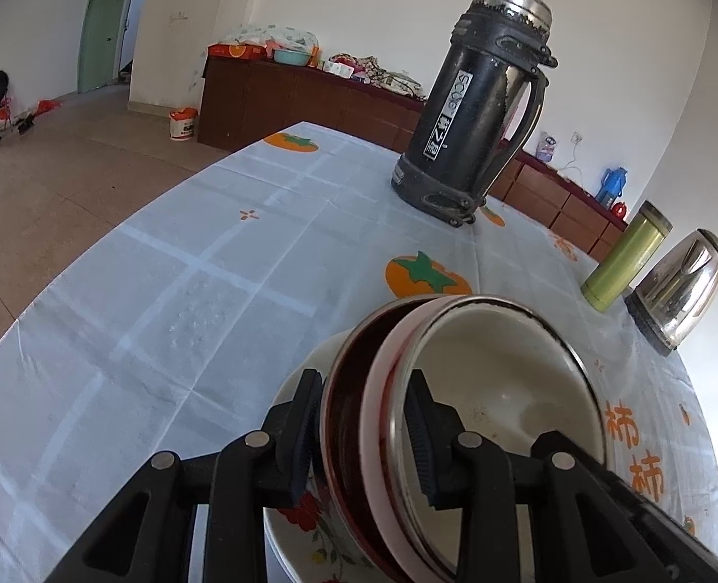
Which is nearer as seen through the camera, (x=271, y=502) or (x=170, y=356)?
(x=271, y=502)

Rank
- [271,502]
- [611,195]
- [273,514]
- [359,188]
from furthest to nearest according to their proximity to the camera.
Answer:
[611,195]
[359,188]
[273,514]
[271,502]

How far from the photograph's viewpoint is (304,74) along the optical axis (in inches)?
68.85

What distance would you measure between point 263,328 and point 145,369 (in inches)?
3.15

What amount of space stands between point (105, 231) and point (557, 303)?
6.023 feet

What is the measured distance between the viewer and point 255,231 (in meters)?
0.265

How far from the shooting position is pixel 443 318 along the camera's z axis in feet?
0.341

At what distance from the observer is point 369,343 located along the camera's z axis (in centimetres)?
10.2

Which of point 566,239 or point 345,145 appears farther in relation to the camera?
point 566,239

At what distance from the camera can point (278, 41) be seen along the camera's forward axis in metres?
1.739

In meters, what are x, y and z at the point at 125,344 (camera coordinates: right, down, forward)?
(-0.140, 0.031, 0.152)

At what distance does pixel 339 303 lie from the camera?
0.765 feet

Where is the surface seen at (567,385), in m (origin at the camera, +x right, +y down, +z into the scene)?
(0.091, 0.041, 0.114)

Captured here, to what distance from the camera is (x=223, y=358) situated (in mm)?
172

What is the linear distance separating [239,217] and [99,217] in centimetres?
171.2

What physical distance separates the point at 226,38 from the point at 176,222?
2.462 m

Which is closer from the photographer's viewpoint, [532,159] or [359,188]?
[359,188]

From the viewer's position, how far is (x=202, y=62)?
208.2 centimetres

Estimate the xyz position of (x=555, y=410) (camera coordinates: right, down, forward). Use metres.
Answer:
(0.090, 0.054, 0.118)

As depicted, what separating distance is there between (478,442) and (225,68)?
2607 millimetres

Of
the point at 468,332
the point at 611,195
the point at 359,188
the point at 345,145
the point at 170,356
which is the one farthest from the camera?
the point at 611,195

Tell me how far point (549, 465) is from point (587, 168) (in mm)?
2703

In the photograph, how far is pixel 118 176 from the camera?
1594 millimetres
